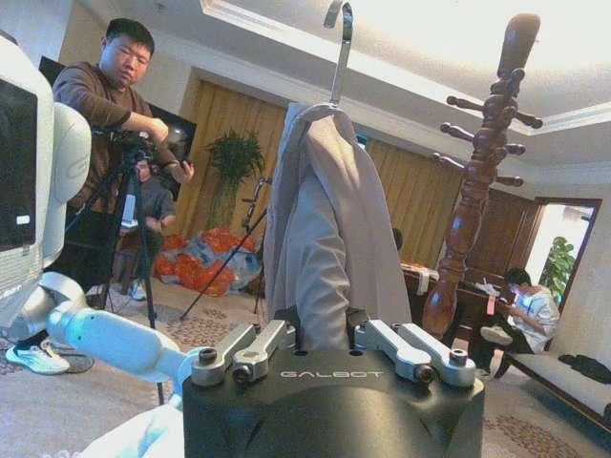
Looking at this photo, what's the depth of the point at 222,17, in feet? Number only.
10.9
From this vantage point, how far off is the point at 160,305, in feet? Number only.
9.9
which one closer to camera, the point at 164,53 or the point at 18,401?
point at 18,401
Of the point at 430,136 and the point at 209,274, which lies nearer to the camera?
point at 209,274
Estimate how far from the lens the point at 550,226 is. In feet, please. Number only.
16.1
